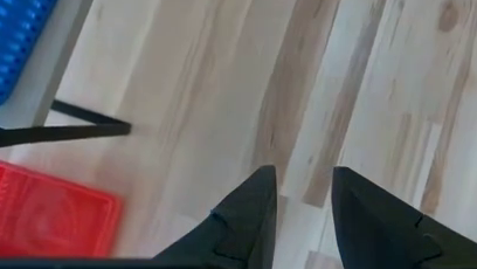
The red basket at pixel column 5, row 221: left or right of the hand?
Left.
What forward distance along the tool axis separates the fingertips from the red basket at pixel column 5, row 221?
Around 0.211 metres.
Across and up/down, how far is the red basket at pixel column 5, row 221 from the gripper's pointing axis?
0.274 metres left, 0.163 metres down.
